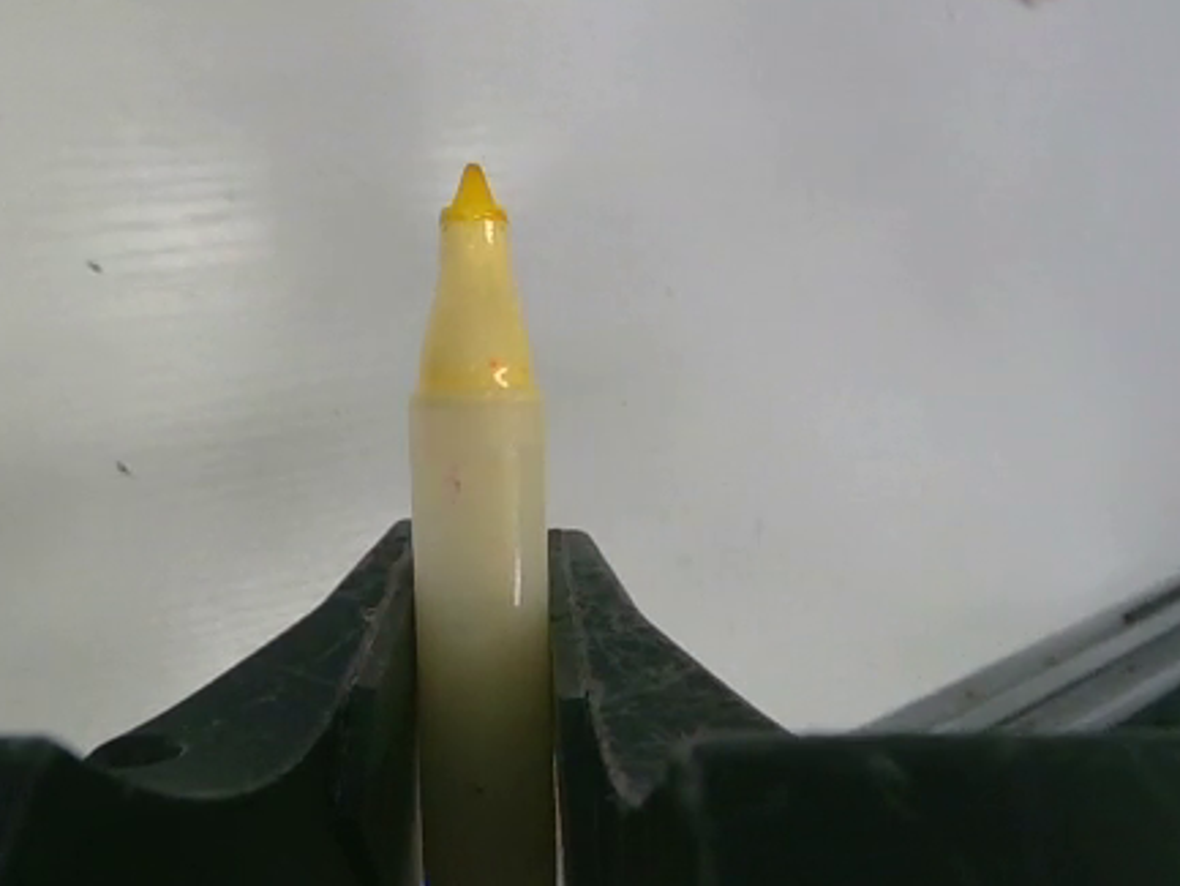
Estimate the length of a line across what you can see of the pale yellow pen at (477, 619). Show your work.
Physical size ~ 1.3 cm
Edge pixels: (417, 621), (545, 617)
Size in pixels = sqrt((545 - 417)**2 + (621 - 617)**2) = 128 px
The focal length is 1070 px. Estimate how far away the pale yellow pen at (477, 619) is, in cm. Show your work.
Depth = focal length * physical size / size in pixels = 1070 * 1.3 / 128 = 10.9 cm
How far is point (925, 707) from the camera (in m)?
0.379
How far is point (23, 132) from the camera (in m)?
0.225
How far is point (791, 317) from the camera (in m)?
0.342
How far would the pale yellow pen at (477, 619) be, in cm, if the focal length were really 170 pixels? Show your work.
Depth = focal length * physical size / size in pixels = 170 * 1.3 / 128 = 1.7 cm
